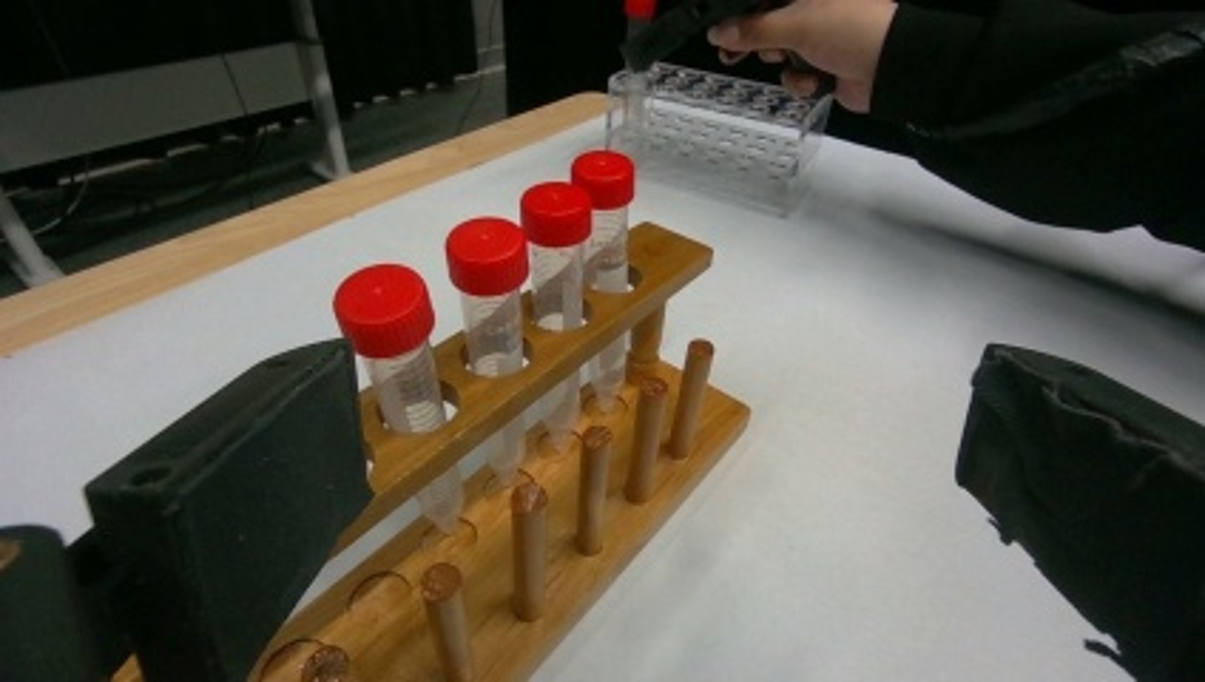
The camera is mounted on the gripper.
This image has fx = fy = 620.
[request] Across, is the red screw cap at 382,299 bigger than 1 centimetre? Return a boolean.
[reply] true
